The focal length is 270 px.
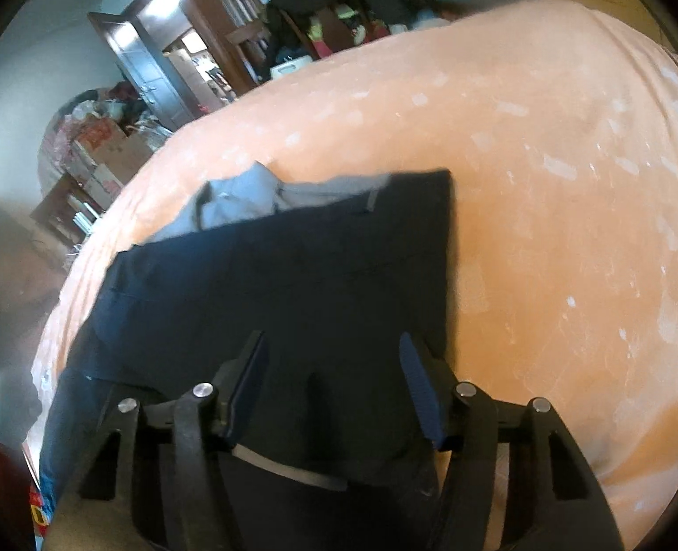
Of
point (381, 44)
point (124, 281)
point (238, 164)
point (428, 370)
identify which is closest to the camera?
point (428, 370)

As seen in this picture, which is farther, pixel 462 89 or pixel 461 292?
pixel 462 89

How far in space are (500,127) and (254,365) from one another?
1.057 ft

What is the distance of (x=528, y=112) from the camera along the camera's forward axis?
8.89 inches

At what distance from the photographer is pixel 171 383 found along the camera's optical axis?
18.6cm

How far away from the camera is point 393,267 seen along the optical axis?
0.187 meters

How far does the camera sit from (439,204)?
20.7 cm

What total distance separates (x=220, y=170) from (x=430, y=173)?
38.2 centimetres

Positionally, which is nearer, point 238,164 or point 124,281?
point 124,281

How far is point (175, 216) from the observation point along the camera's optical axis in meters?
0.406

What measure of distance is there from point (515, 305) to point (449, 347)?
50mm

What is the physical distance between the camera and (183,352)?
20.2 centimetres

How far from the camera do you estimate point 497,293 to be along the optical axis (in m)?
0.151

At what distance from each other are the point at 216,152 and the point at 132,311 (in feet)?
1.354

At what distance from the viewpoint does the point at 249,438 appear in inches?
5.77

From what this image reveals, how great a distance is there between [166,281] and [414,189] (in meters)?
0.280

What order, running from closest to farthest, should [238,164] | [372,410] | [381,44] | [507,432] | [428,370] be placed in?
[507,432], [428,370], [372,410], [238,164], [381,44]

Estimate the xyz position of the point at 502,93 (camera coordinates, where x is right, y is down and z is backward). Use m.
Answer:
(0.228, -0.250, -0.264)

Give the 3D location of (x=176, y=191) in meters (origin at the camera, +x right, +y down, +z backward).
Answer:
(-0.344, -0.178, -0.484)

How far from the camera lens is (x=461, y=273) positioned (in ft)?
0.557

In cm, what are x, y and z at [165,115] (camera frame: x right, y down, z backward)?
(-148.3, -137.3, -169.0)

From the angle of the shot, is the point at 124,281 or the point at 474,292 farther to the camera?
the point at 124,281
